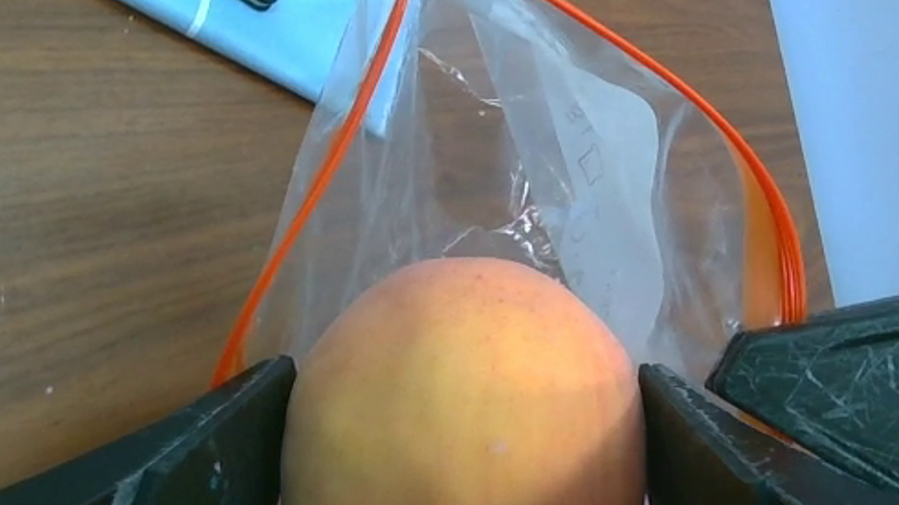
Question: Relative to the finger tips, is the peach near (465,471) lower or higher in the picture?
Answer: lower

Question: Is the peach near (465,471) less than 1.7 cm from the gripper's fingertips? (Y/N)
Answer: N

